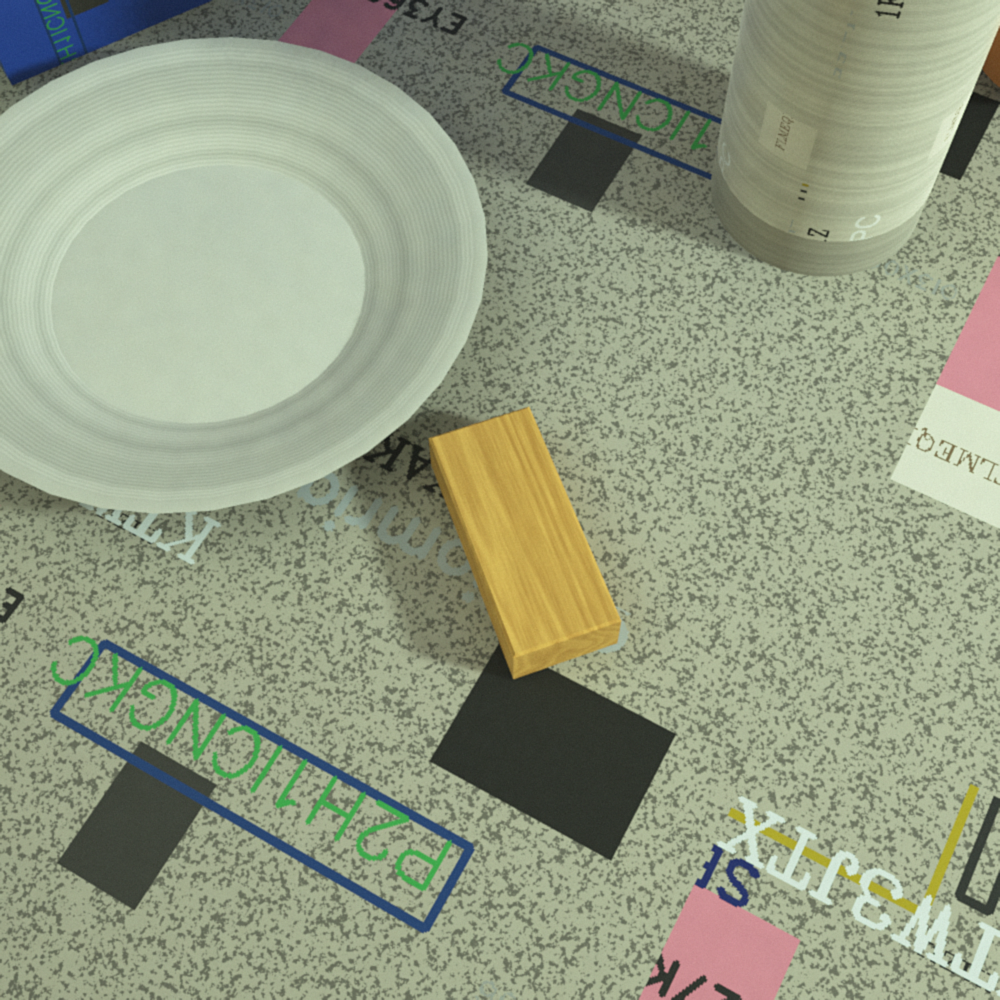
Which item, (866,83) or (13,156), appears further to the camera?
(13,156)

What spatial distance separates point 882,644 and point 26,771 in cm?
19.5

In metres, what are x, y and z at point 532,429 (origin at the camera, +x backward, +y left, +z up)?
(-0.326, -0.008, 0.017)

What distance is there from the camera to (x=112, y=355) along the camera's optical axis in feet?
1.15

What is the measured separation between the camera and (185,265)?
362 mm

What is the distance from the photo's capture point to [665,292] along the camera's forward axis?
0.36 m

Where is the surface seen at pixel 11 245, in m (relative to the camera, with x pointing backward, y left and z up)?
(-0.358, 0.127, 0.066)

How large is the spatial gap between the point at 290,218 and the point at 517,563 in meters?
0.12

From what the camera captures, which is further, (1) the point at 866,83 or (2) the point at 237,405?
(2) the point at 237,405

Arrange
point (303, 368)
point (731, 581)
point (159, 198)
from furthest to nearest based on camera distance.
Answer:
point (159, 198), point (303, 368), point (731, 581)

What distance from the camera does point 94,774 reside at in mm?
305

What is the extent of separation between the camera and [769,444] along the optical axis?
1.118 feet

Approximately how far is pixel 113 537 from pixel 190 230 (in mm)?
89

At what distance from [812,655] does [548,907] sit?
0.08 meters

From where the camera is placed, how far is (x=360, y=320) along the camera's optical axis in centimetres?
35.3

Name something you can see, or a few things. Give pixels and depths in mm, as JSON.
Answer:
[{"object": "plate", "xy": [223, 272], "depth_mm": 361}]

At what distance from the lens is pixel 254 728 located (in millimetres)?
309

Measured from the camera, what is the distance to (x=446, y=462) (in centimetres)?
32.2
